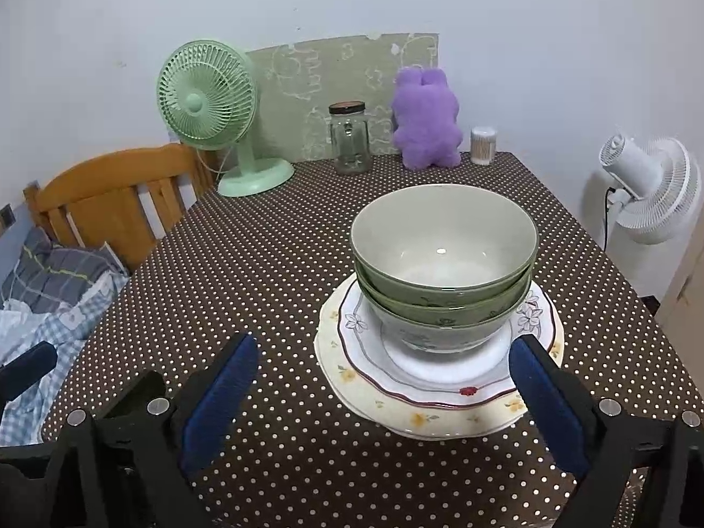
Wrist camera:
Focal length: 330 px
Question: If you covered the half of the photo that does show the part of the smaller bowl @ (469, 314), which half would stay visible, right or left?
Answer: left

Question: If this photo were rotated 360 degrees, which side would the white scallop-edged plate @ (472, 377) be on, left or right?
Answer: right

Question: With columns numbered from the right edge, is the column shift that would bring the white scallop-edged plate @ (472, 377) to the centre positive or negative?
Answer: positive

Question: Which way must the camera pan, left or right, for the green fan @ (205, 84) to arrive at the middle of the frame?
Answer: left

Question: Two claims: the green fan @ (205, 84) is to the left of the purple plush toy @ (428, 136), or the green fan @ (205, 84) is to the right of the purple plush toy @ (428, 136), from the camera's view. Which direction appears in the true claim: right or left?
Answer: left

